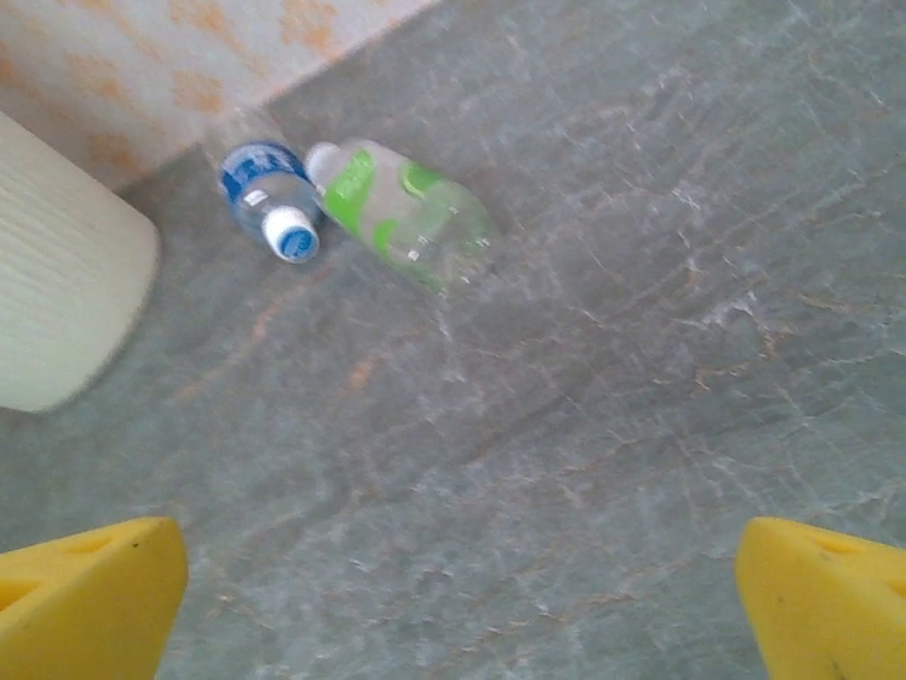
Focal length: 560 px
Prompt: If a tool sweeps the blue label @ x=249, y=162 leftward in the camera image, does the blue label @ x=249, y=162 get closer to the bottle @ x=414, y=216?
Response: No

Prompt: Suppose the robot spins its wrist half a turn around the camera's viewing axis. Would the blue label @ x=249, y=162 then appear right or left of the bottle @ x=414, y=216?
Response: Right

